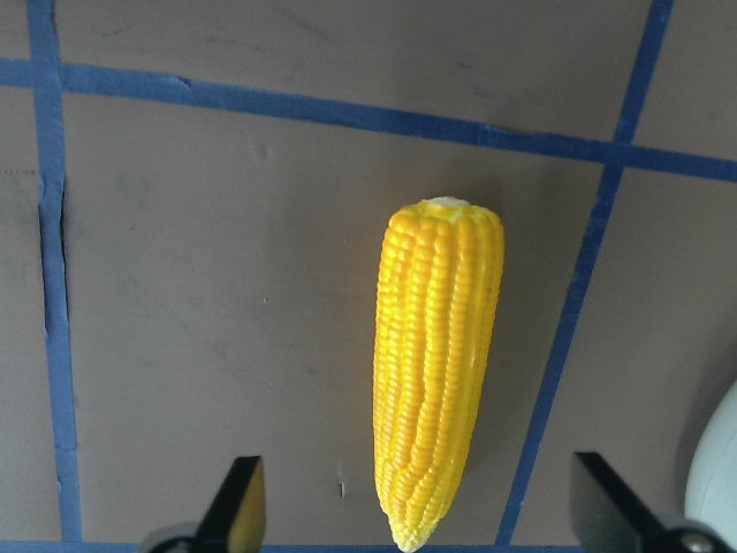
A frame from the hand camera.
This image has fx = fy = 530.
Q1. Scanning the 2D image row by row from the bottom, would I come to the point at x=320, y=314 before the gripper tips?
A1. No.

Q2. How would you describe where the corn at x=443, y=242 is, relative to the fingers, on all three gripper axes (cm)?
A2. The three-part move needed to put the fingertips on the corn is 1.5 cm right, 6.6 cm up and 4.8 cm forward.

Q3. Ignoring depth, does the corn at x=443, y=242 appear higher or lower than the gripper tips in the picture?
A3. In the picture, the corn at x=443, y=242 appears higher than the gripper tips.

